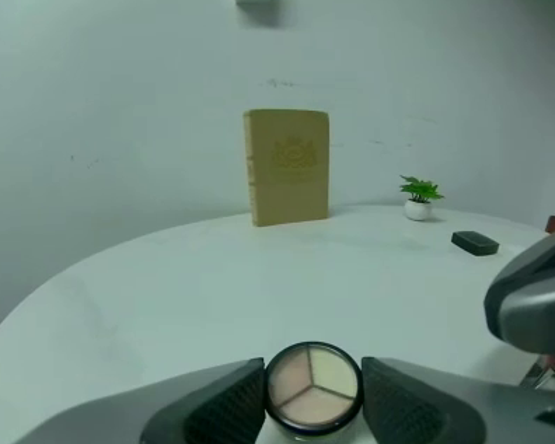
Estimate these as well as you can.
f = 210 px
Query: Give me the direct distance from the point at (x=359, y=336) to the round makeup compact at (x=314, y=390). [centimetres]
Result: Around 8.9 centimetres.
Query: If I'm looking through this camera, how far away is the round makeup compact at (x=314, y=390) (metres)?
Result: Around 0.078 metres.
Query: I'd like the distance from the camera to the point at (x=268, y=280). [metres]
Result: Around 0.247 metres.
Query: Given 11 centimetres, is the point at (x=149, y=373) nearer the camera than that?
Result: No.
